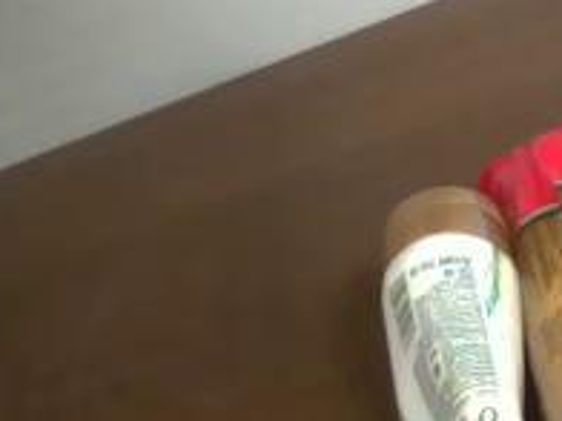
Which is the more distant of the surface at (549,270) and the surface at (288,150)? The surface at (288,150).
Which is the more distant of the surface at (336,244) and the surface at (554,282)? The surface at (336,244).
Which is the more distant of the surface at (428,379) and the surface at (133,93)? The surface at (133,93).
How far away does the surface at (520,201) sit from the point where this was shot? Roughly 34.2 centimetres.
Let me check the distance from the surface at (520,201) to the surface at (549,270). Roughly 4.1 centimetres.
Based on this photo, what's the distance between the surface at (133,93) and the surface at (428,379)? Roughly 42.8 centimetres.
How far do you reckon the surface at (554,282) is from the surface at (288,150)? Roughly 25.0 centimetres.
